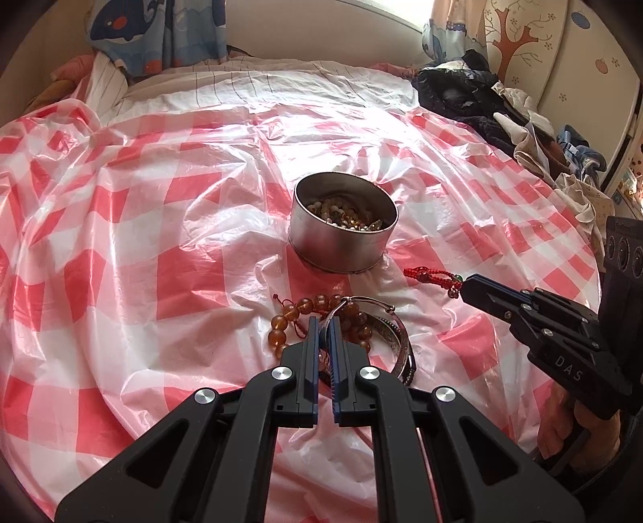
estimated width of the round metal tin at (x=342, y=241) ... 8.9 cm
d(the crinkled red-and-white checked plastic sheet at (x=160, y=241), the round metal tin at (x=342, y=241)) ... 15.2 cm
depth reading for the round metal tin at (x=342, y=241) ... 19.8 cm
